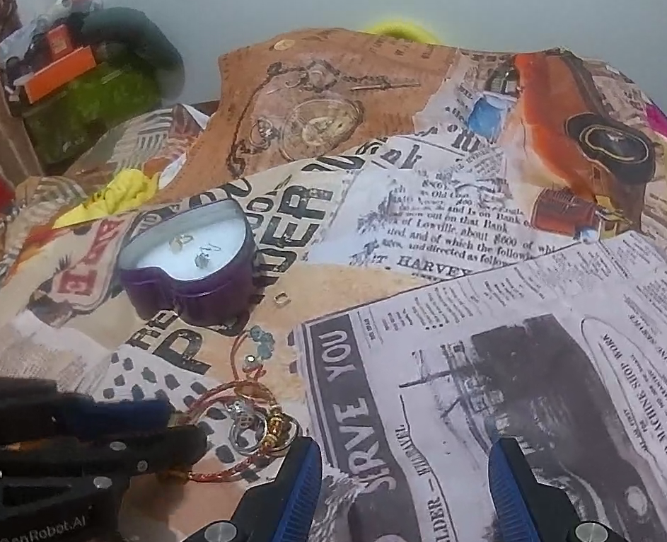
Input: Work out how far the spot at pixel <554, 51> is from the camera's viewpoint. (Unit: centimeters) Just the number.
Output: 66.5
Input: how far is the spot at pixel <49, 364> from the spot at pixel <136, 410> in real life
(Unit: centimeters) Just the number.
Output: 13.3
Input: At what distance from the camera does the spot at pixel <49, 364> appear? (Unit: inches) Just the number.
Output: 10.3
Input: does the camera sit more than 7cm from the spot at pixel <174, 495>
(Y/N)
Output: Y.
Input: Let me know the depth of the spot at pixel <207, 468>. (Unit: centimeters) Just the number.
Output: 17.5
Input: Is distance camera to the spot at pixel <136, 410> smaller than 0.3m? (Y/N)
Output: Y.
